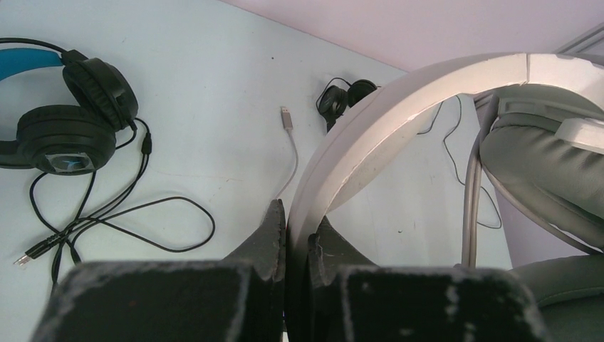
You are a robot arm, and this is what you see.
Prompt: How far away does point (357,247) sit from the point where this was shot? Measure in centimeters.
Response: 59.1cm.

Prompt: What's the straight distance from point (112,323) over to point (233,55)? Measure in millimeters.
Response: 642mm.

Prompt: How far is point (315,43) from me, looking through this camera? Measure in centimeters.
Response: 72.5cm.

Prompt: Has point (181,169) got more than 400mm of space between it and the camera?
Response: Yes.

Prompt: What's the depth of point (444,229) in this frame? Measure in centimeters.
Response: 71.0cm.

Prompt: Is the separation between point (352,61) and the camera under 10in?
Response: No.

